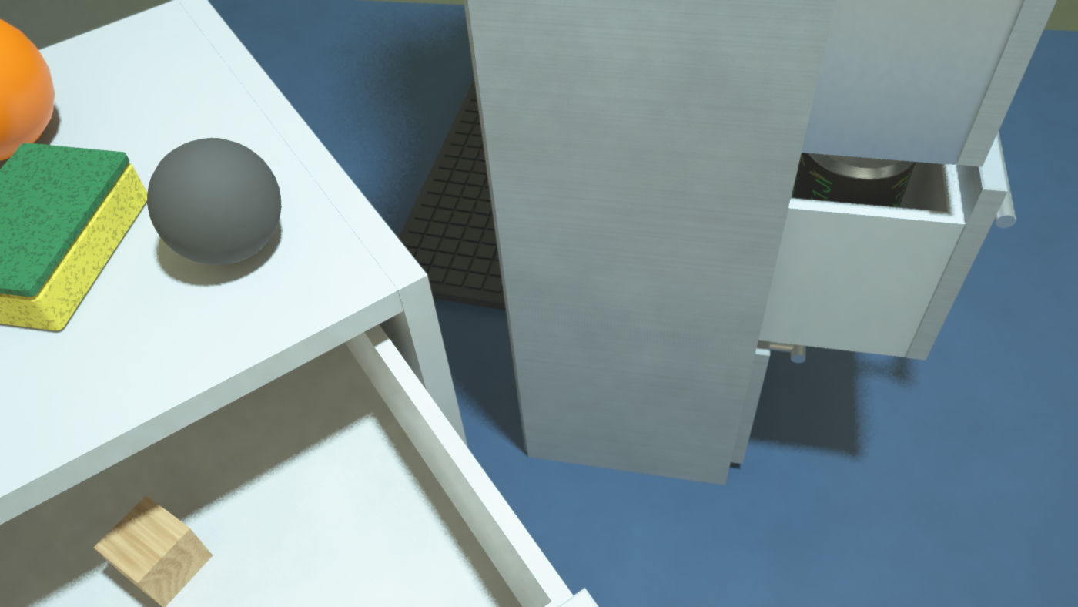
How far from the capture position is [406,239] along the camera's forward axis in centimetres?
87.0

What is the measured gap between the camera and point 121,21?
0.548 metres

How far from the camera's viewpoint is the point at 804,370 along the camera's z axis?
2.519 ft

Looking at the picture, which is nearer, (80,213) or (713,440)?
(80,213)

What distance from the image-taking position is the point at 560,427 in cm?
68.3

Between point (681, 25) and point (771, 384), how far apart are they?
1.436ft

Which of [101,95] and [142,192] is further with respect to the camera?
[101,95]

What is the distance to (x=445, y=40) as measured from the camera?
1.106 metres

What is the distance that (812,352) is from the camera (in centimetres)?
78.0

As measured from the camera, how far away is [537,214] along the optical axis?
1.653 ft

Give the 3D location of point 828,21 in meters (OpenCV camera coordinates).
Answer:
(0.123, -0.120, 0.377)

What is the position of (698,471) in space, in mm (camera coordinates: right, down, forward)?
(125, 132, 696)

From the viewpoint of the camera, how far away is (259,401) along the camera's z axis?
49.2cm

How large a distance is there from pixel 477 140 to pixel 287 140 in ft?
1.653

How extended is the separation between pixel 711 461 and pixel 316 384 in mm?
324

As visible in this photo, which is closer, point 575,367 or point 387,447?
point 387,447

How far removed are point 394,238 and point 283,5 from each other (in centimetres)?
88.5

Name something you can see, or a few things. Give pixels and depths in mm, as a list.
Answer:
- cube (154,551): 406 mm
